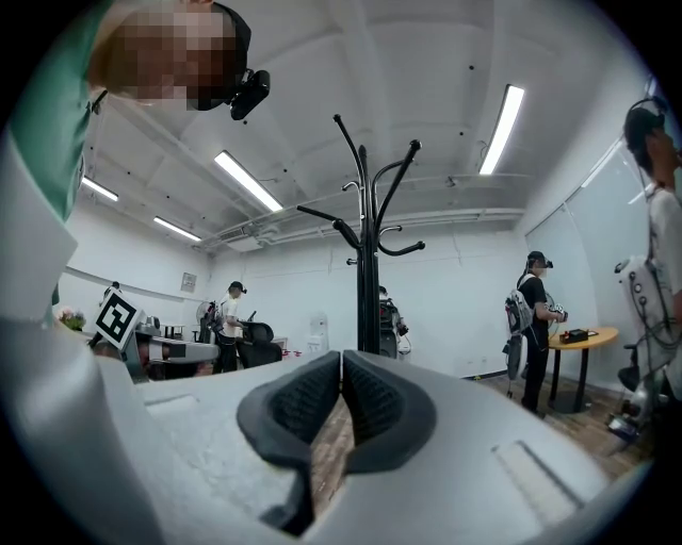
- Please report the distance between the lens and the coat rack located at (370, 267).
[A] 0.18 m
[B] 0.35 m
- [B]
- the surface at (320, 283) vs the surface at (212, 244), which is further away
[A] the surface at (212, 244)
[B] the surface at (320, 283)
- [A]
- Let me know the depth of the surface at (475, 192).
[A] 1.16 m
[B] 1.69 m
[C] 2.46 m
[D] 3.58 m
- [C]
